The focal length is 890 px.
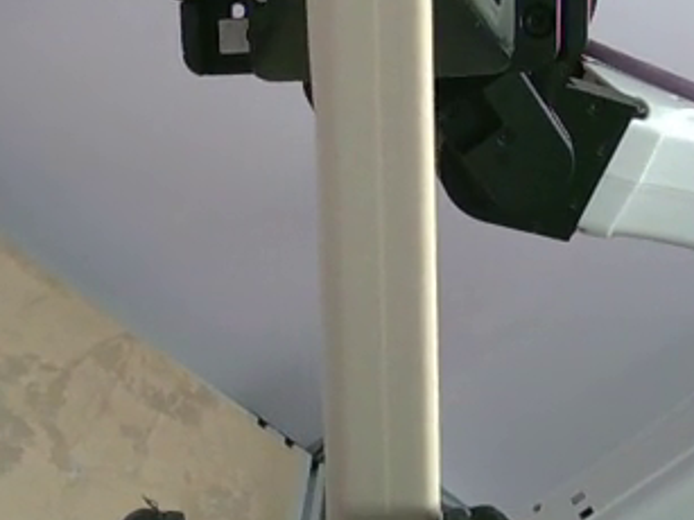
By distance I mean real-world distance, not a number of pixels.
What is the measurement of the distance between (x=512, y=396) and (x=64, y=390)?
0.41 metres

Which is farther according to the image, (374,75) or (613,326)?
(613,326)

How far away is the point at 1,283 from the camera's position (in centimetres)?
65.8

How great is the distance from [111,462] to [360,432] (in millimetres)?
534

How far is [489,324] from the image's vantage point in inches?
31.64

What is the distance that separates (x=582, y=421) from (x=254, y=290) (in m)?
0.33

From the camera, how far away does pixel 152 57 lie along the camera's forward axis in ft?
2.36

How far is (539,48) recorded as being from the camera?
8.22 inches

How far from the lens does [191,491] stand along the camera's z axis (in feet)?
2.04

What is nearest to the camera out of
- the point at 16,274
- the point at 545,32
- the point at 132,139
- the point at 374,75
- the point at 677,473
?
the point at 374,75

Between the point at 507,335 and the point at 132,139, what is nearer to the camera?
the point at 132,139

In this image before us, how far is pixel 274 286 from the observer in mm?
786

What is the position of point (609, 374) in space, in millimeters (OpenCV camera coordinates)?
(237, 103, 816)

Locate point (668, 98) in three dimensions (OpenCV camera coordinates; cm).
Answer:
(12.4, -6.3, 34.6)

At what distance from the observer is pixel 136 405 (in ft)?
2.15

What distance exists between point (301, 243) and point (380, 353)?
2.234ft

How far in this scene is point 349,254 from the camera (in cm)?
9.1

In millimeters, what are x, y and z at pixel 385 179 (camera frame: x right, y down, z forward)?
(4, -8, 90)

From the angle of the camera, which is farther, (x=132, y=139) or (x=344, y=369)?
(x=132, y=139)

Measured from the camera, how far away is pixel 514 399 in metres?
0.83

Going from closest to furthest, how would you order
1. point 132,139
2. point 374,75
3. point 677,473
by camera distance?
point 374,75, point 677,473, point 132,139

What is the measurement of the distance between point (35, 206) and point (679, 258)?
0.56m

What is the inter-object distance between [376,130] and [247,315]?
0.71 meters
